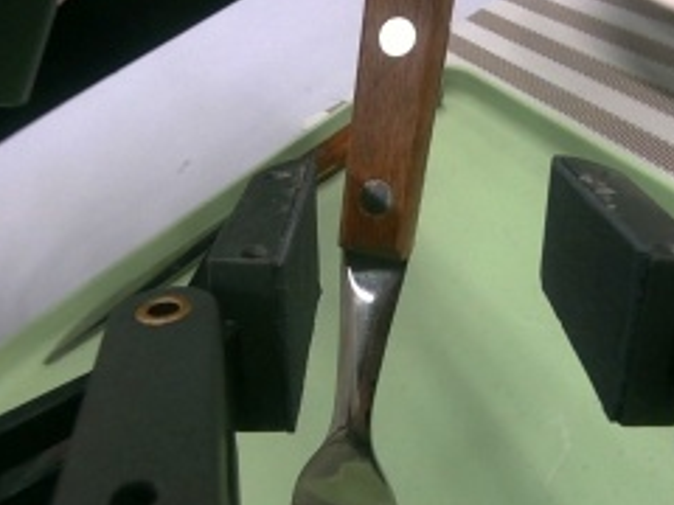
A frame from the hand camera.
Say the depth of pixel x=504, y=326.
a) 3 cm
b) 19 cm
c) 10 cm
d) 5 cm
b

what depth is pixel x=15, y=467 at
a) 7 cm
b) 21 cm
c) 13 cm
a

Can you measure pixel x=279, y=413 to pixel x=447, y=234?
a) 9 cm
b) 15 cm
b

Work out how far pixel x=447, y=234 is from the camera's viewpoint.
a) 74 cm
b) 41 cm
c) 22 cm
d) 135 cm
c

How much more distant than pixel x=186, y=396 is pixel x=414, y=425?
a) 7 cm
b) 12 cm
b

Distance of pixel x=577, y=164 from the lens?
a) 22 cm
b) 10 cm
b

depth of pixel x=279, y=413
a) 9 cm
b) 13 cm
a

